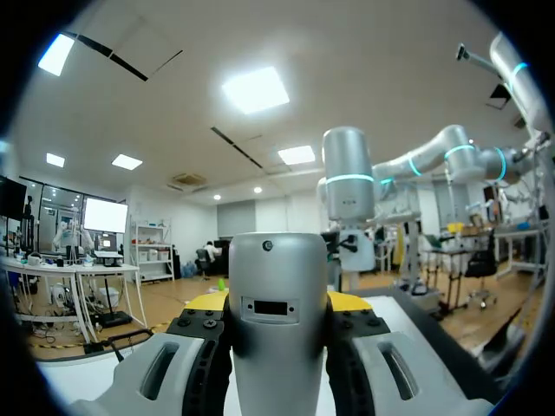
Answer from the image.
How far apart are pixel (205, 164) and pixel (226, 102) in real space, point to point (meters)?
It's about 1.79 m.

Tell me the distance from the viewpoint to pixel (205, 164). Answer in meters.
Somewhere near 3.41 m.

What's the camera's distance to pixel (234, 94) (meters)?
That's 1.65 m.

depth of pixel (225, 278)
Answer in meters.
Estimated at 4.69 m.

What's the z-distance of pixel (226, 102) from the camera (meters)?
I'd estimate 1.88 m.

